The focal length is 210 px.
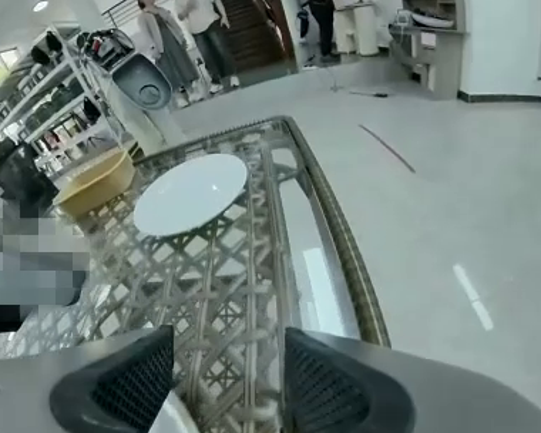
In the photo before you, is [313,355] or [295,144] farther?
[295,144]

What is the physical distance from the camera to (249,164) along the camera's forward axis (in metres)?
0.302

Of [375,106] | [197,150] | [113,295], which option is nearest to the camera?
[113,295]

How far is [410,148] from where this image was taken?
1402 millimetres

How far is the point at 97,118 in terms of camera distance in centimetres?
177.1

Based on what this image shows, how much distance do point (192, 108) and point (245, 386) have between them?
304.4cm

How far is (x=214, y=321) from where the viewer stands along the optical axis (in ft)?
0.492

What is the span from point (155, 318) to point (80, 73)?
8.899 ft

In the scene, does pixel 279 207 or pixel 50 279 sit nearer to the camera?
pixel 50 279

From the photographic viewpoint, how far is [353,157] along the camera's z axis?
145.5 centimetres

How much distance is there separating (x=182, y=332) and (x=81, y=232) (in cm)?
29.7

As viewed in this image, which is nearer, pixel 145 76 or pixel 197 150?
pixel 197 150

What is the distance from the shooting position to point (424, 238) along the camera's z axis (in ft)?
3.021

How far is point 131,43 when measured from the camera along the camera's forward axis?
1002 millimetres

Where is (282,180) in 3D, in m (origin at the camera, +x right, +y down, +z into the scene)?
(0.015, -0.043, 0.255)

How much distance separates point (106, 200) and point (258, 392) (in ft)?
1.240

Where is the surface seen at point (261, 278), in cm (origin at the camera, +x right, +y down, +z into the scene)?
(-0.7, 5.0, 17.0)

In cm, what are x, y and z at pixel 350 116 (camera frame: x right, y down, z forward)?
(77.7, -93.3, 193.0)

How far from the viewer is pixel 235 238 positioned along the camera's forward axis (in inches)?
8.18

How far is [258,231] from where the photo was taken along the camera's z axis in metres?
0.208

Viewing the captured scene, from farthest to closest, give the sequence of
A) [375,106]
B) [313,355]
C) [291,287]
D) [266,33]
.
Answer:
[266,33] → [375,106] → [291,287] → [313,355]

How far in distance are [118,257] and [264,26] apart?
5.107m

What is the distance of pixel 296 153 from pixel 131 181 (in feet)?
0.953
